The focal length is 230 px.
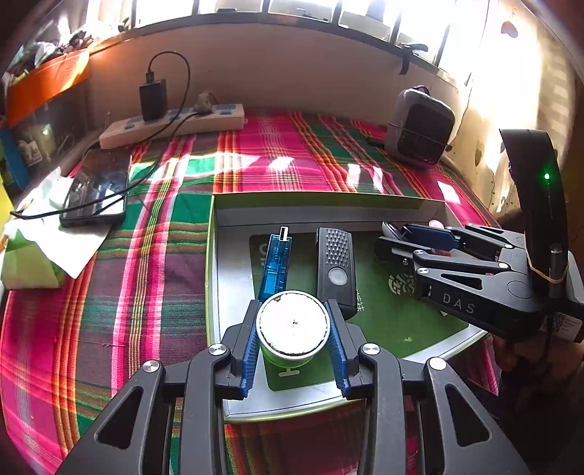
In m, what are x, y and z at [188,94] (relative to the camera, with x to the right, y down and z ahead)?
(-0.209, -0.310, 0.342)

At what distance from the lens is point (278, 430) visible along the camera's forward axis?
0.098 meters

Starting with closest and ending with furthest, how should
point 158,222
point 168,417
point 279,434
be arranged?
point 168,417
point 279,434
point 158,222

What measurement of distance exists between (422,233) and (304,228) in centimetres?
10.8

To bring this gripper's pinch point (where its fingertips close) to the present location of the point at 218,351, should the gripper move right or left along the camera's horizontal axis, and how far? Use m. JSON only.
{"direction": "left", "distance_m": 0.027}

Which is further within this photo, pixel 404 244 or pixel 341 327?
pixel 404 244

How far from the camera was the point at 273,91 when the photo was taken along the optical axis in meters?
0.380

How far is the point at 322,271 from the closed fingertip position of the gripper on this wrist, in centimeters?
3.2

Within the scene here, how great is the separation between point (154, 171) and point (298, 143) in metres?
0.206

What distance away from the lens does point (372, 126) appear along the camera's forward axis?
43.7 centimetres

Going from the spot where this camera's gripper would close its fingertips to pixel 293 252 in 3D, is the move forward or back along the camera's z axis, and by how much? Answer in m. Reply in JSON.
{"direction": "forward", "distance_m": 0.047}

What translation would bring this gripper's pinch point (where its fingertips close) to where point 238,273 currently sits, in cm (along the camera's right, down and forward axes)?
(-3.8, -1.7, 2.8)

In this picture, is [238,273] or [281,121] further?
[281,121]

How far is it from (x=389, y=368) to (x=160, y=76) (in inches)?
21.06

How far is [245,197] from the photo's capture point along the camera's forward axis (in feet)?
0.541

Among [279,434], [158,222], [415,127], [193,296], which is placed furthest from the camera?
[415,127]

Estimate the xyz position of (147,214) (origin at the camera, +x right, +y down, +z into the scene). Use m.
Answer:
(-0.136, -0.032, 0.181)

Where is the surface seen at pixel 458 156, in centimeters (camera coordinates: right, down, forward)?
(47.4, -26.2, 47.0)

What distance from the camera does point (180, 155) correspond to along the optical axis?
0.249 metres

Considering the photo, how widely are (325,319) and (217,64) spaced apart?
470mm

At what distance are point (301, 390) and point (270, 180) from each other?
19.9cm

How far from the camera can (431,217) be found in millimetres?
227

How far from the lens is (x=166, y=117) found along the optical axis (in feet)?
0.926

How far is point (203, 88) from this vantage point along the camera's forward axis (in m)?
0.342

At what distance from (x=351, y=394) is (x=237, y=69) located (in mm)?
495

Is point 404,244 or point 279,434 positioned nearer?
point 279,434

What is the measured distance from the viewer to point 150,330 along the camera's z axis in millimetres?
121
